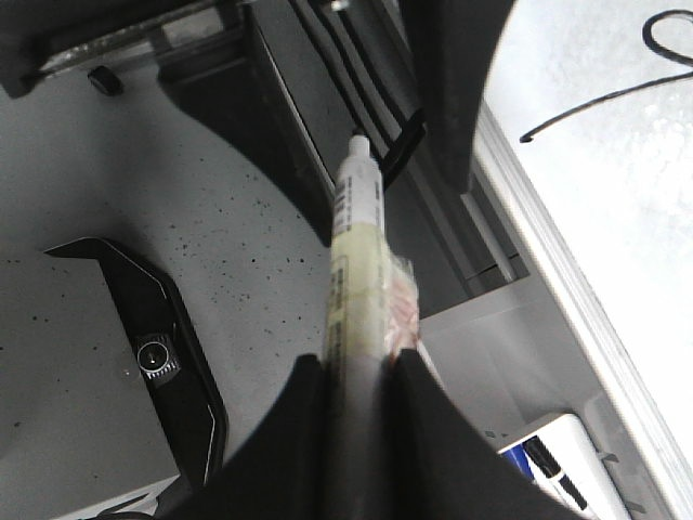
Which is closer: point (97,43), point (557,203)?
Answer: point (97,43)
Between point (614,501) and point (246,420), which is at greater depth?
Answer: point (246,420)
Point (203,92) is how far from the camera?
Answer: about 118 millimeters
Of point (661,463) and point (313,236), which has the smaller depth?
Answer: point (661,463)
